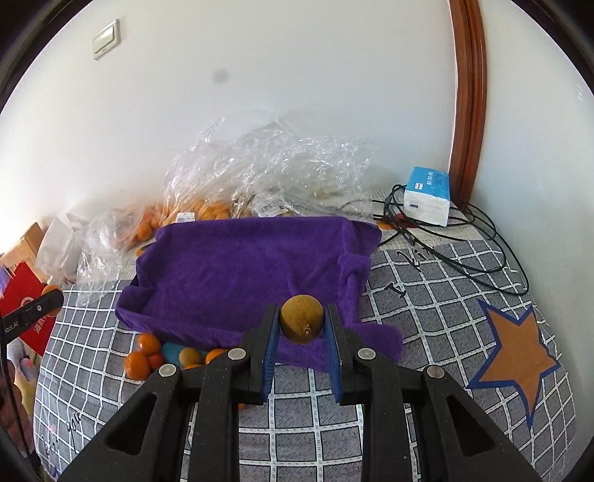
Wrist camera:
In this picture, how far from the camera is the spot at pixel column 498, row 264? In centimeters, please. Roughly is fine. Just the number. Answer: 28
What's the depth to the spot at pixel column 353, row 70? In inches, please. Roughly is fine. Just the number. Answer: 13
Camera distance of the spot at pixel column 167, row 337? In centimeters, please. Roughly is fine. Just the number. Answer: 24
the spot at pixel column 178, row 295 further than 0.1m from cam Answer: Yes
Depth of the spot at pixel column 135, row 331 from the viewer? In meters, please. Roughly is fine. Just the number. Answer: 0.26
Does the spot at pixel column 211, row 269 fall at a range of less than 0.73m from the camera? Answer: Yes
